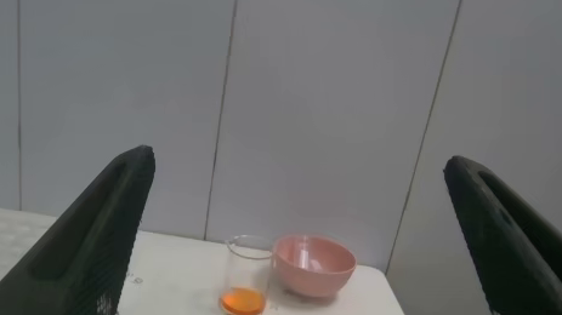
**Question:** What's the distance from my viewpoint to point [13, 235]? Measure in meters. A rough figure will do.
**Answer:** Around 0.73 meters.

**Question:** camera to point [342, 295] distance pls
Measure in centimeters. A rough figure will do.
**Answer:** Around 71 centimeters.

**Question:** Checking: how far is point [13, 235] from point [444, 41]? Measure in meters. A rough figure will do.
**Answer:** Around 0.89 meters.

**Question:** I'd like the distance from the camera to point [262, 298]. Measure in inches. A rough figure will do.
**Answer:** Around 25 inches.

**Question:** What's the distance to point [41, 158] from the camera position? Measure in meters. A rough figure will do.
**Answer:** Around 0.79 meters.

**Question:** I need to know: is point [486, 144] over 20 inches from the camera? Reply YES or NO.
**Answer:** YES.

